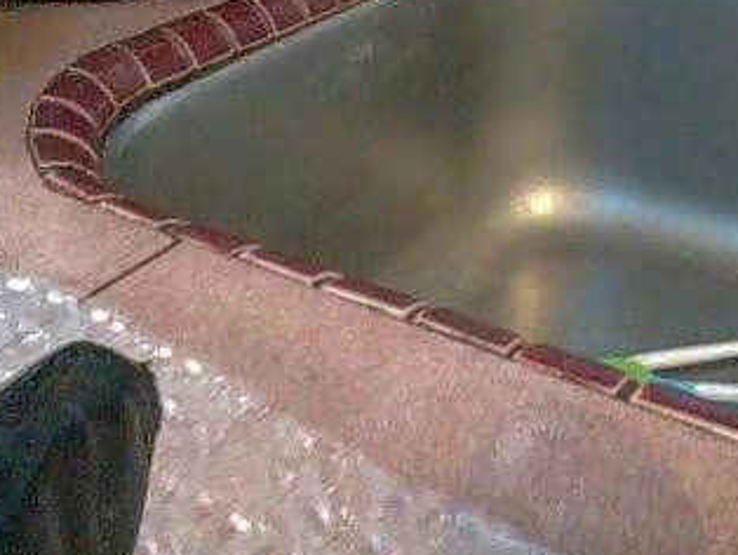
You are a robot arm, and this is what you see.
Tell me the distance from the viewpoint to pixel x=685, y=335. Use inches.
16.0 in
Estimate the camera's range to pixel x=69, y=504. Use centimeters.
7.5 cm
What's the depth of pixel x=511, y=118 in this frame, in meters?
0.443 m
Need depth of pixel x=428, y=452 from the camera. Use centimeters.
13.2 cm
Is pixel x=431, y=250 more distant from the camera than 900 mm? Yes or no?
no
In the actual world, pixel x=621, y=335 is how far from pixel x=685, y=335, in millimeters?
27 mm
